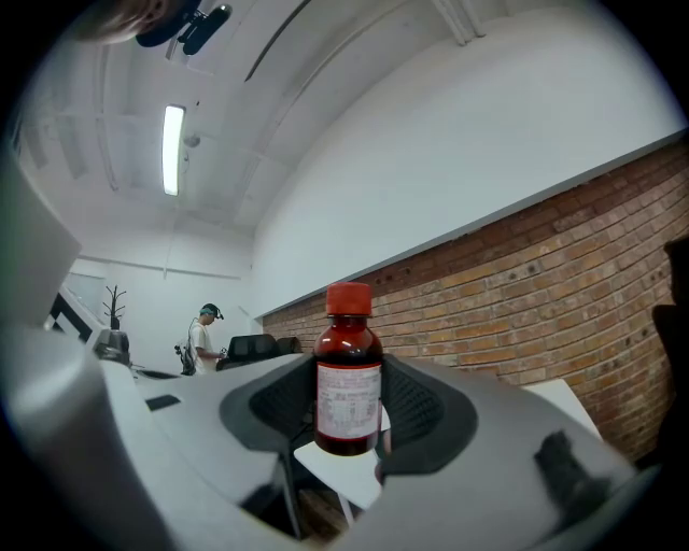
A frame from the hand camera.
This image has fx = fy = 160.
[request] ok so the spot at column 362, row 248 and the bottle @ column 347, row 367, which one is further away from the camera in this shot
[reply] the spot at column 362, row 248
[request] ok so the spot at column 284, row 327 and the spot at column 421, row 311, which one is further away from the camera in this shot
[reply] the spot at column 284, row 327
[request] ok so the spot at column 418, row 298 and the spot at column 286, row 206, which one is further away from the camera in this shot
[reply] the spot at column 286, row 206
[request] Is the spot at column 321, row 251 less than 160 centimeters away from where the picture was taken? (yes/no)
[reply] yes
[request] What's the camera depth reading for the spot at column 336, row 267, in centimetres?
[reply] 102.8 centimeters
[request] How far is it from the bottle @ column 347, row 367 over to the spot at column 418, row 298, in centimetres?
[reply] 76.7 centimeters
